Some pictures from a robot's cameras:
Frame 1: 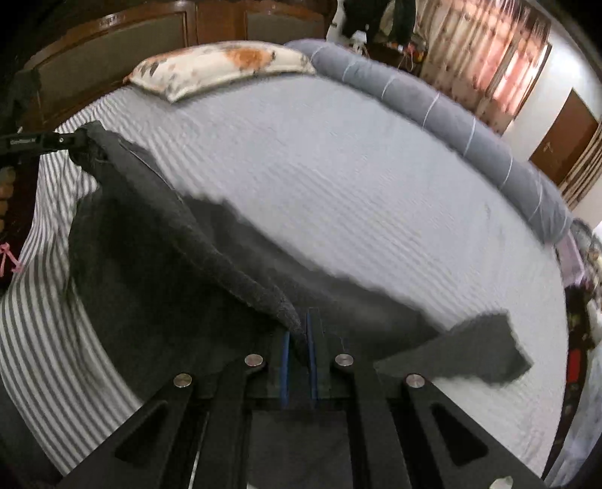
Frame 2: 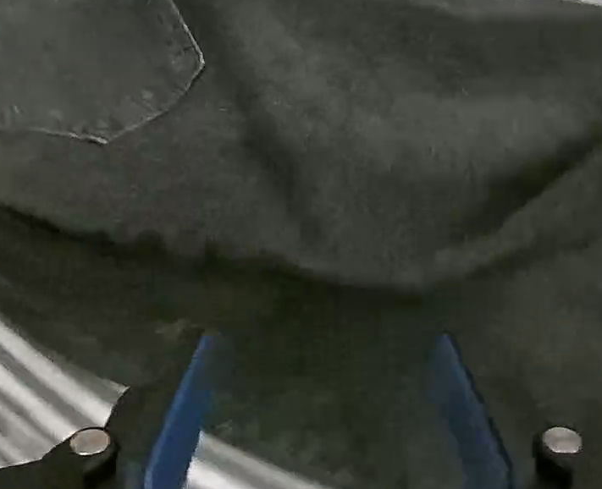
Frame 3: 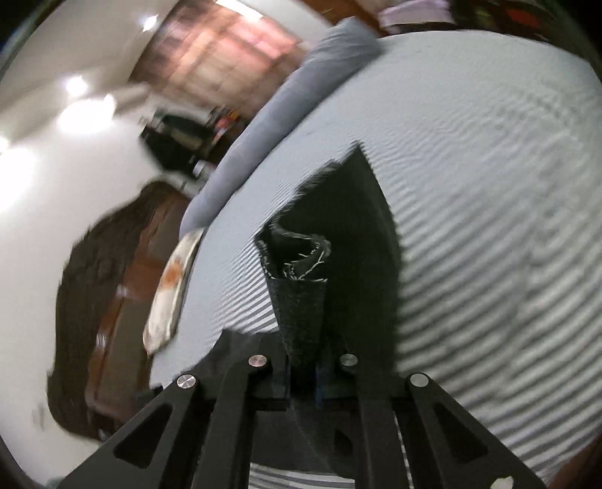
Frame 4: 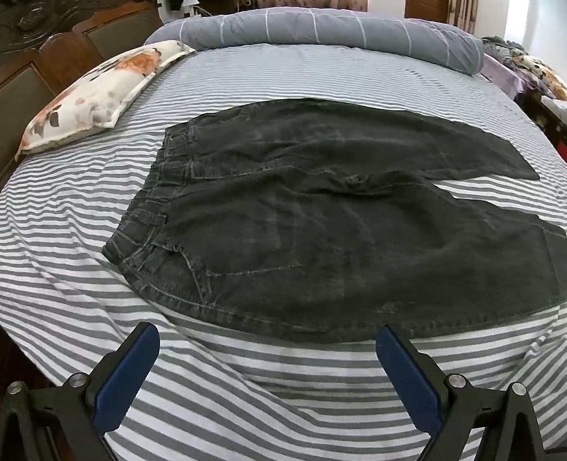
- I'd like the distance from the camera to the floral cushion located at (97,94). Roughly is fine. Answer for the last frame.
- 445 mm, roughly.
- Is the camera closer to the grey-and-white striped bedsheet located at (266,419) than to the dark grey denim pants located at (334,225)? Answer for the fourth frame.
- Yes
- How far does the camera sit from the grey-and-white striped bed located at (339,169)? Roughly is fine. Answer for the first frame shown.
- Somewhere near 408 mm.
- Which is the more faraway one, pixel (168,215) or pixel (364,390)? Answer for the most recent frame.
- Farther: pixel (168,215)
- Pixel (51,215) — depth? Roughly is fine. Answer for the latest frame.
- Estimated at 342 mm.
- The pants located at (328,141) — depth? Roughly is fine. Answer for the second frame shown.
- It's 236 mm away.
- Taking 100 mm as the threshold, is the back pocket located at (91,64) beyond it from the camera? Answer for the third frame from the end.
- Yes
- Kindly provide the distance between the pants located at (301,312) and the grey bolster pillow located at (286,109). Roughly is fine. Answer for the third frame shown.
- The distance is about 1041 mm.
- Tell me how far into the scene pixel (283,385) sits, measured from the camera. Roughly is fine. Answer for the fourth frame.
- About 227 mm.
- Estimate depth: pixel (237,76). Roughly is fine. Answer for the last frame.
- Its depth is about 618 mm.
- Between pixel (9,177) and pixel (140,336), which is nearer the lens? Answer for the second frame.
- That would be pixel (140,336).
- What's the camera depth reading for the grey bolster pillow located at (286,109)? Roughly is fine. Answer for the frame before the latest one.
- The depth is 875 mm.
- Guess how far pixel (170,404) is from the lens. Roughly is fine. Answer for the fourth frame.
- 153 mm.
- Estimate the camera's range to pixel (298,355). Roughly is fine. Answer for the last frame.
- Estimated at 240 mm.
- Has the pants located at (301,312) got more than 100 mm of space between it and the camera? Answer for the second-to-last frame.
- No
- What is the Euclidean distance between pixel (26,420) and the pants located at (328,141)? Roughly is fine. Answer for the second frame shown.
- About 186 mm.
